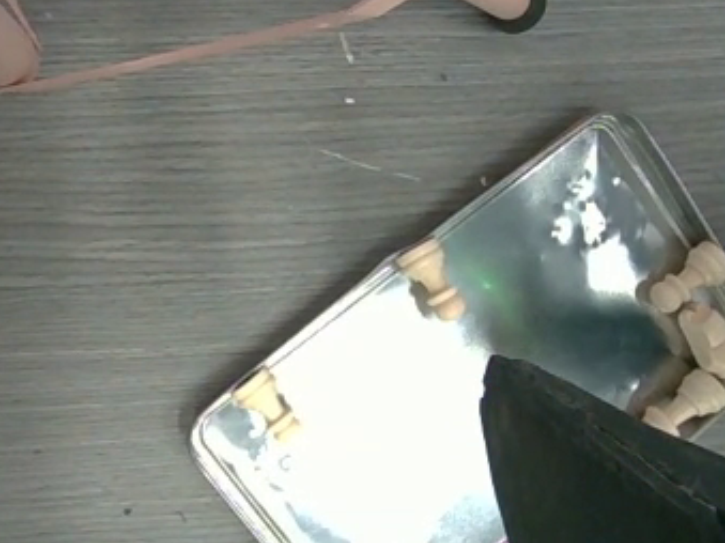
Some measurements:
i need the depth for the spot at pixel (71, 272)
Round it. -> 31 centimeters
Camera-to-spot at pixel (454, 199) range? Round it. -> 34 centimeters
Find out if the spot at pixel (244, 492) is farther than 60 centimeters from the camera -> nope
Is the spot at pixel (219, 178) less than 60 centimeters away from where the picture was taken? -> yep
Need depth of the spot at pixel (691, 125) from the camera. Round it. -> 35 centimeters
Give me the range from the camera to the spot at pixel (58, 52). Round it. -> 30 centimeters
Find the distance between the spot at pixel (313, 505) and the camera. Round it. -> 34 centimeters
